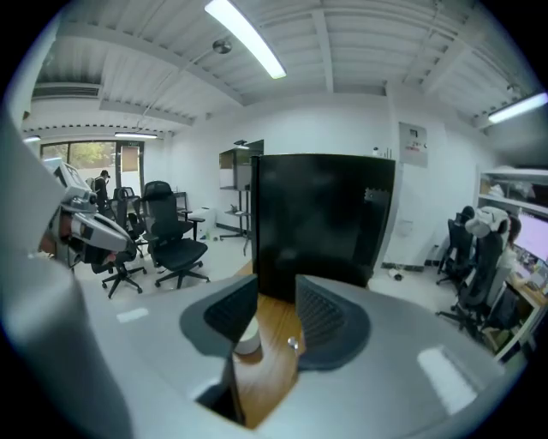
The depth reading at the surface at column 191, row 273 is 126 cm.
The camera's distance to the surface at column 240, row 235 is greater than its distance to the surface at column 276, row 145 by 37 cm.
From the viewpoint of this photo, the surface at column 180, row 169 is 341 cm away.
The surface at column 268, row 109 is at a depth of 199 cm.
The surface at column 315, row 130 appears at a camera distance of 175 cm.
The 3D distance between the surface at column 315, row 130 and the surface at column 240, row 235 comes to 226 cm.
